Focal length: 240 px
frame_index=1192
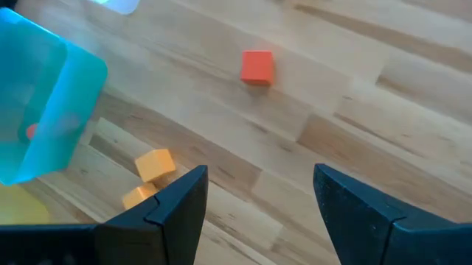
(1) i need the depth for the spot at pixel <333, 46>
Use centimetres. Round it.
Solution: 26 cm
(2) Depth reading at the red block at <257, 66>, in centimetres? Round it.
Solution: 25 cm
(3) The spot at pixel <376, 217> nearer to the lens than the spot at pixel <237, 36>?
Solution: yes
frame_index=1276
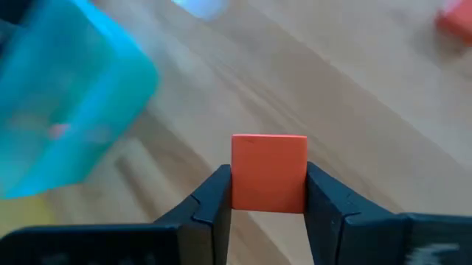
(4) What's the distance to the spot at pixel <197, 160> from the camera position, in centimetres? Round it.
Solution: 23 cm
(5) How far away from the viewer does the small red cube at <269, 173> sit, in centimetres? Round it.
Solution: 9 cm
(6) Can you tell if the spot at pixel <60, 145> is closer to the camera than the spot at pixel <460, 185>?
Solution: no
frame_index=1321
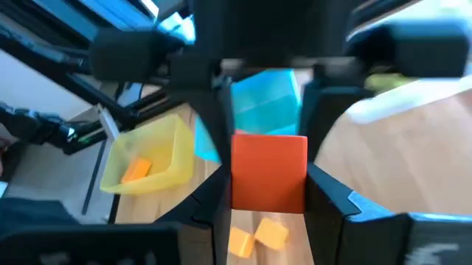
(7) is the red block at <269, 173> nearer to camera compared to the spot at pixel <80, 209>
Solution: yes
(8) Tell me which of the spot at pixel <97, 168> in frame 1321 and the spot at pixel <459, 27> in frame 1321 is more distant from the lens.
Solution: the spot at pixel <97, 168> in frame 1321
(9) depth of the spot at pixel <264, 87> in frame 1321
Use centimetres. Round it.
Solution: 44 cm
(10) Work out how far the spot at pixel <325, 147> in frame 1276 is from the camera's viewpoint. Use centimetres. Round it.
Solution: 19 cm
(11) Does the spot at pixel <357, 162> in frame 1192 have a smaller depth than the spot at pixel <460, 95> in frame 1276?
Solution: no
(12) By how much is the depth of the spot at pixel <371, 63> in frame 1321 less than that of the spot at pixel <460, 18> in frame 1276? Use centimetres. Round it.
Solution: 2 cm
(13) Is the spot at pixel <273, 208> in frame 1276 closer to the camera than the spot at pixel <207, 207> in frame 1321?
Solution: no
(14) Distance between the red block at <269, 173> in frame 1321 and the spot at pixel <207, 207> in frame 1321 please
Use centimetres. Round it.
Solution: 4 cm
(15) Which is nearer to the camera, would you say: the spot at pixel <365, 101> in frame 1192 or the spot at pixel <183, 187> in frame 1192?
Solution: the spot at pixel <183, 187> in frame 1192
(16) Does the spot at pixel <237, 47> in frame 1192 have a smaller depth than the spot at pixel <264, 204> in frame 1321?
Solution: no
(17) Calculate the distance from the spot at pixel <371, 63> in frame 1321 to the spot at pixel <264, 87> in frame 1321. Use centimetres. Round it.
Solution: 32 cm
